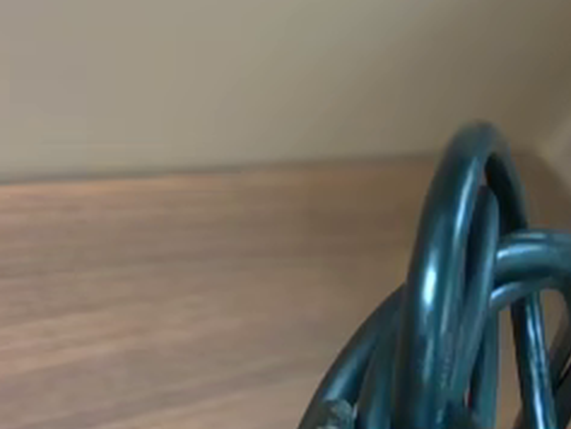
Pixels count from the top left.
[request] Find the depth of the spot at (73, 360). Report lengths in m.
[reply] About 0.587m
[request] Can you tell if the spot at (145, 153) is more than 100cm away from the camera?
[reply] No
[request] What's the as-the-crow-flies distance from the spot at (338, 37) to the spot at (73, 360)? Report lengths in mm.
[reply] About 362mm
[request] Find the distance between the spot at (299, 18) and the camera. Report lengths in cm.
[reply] About 68.7cm
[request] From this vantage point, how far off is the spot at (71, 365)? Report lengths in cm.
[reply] About 58.5cm
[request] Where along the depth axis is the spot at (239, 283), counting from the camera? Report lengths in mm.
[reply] About 694mm
